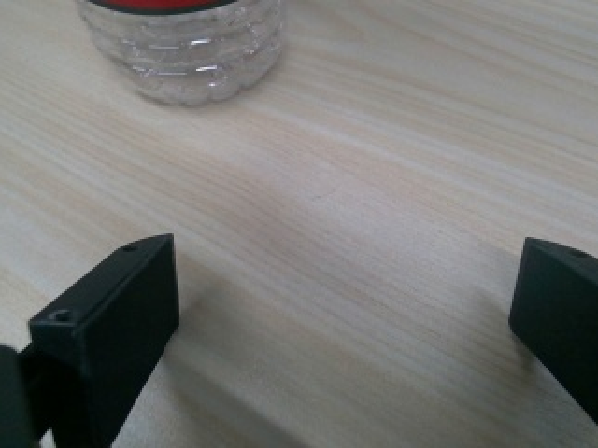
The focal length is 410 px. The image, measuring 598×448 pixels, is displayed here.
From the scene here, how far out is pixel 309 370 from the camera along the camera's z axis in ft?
0.32

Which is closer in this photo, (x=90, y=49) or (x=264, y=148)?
(x=264, y=148)

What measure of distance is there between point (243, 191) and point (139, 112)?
0.05 m

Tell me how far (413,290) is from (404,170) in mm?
38

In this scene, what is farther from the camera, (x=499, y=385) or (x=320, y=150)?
(x=320, y=150)

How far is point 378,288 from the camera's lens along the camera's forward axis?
10.6 centimetres

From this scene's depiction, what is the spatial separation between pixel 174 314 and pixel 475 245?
3.20 inches

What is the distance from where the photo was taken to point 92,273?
0.07m

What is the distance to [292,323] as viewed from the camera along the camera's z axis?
0.10 meters

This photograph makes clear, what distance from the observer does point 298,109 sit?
13.5cm

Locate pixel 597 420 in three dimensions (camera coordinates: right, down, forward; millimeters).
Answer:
(50, 33, 66)

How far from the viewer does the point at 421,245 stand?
0.365ft

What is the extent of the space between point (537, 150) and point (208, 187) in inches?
4.04

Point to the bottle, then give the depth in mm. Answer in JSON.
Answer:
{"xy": [184, 47], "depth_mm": 112}

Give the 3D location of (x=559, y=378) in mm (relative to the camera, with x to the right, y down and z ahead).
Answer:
(48, 29, 74)

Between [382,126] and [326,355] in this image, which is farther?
[382,126]

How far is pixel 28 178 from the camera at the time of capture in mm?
123

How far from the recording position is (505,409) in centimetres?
9.1
